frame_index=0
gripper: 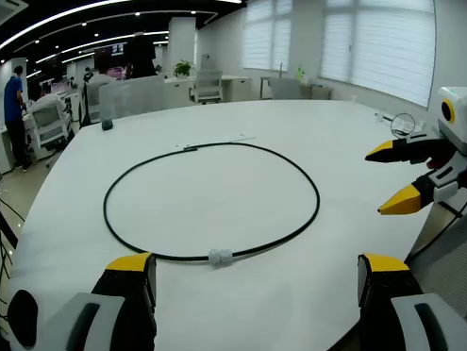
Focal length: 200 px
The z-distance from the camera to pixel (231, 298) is 21.5 centimeters.
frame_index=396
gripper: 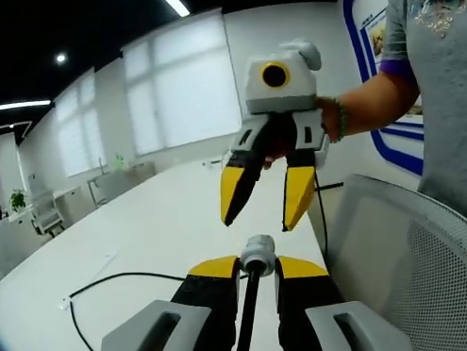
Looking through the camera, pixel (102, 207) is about 110.1 centimeters away.
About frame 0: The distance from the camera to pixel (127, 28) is 416.7 centimeters.
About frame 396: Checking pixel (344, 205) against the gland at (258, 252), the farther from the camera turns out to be pixel (344, 205).
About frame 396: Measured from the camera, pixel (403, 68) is 22.6 centimeters away.
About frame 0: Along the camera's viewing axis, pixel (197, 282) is 23.5 centimeters out.
